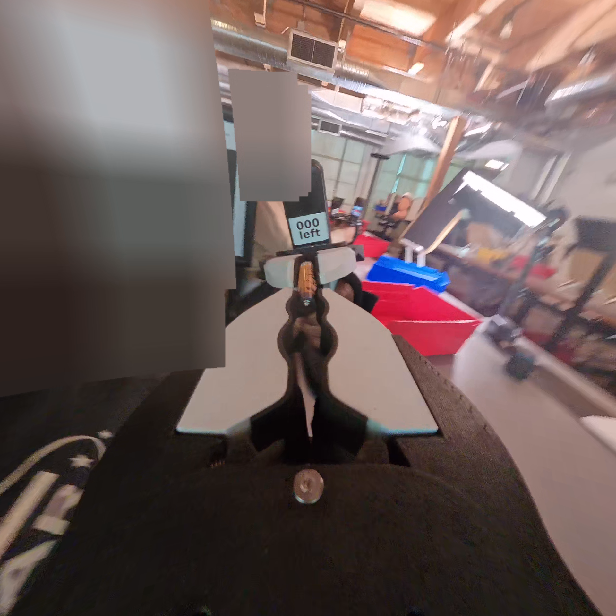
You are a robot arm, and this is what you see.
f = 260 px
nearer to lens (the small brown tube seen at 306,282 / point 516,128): the small brown tube seen at 306,282
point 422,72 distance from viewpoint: 4.19 meters
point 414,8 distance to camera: 3.42 meters
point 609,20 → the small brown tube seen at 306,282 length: 4.93 meters
